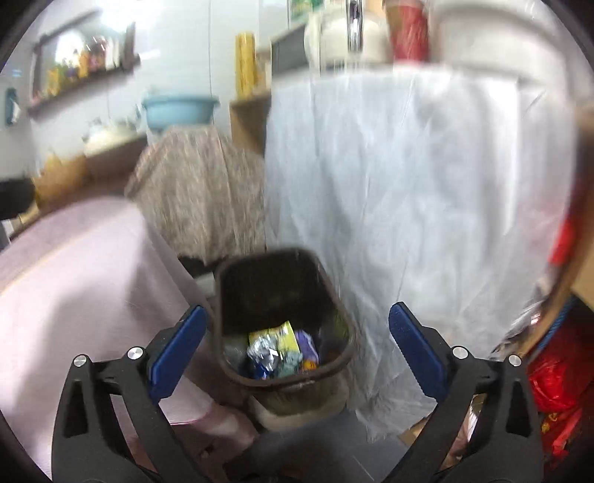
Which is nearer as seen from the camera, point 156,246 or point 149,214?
point 156,246

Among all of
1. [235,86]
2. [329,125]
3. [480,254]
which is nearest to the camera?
[480,254]

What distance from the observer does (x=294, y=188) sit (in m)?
0.546

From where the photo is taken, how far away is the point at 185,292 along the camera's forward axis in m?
0.433

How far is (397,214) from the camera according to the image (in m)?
0.287

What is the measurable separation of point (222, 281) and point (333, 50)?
0.528 meters

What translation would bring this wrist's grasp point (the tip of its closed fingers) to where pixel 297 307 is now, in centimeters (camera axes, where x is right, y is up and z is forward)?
(-0.2, -13.1, 43.4)

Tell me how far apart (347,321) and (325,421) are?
19.97 inches

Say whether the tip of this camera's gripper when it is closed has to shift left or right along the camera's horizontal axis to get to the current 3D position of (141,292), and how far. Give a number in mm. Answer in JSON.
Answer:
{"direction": "left", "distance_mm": 169}

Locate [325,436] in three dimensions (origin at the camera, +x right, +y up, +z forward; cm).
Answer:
(8.5, -61.3, 51.6)

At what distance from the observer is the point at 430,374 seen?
0.063 metres

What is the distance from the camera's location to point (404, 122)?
25.7 cm

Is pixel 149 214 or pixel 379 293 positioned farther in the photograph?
pixel 149 214

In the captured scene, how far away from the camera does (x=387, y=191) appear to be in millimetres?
298

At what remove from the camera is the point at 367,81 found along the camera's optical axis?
11.83 inches

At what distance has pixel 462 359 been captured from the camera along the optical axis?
2.22 inches

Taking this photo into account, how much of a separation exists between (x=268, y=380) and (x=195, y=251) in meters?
0.739

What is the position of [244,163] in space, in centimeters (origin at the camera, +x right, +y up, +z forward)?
(-21.2, 30.7, 85.8)

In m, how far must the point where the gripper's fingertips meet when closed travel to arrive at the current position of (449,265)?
0.197

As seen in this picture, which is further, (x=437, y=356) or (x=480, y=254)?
(x=480, y=254)

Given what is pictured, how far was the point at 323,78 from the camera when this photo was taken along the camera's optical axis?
39.3 cm

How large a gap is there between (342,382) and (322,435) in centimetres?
27.3

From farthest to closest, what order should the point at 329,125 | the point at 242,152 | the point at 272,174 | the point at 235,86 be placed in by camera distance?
the point at 235,86 → the point at 242,152 → the point at 272,174 → the point at 329,125

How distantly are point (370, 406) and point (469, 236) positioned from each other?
0.420m

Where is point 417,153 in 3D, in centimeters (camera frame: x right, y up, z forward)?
(15.3, 11.1, 24.9)

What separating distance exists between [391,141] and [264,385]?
1.201 ft

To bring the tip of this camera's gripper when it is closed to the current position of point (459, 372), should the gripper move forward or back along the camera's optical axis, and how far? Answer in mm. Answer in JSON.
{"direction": "back", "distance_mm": 78}
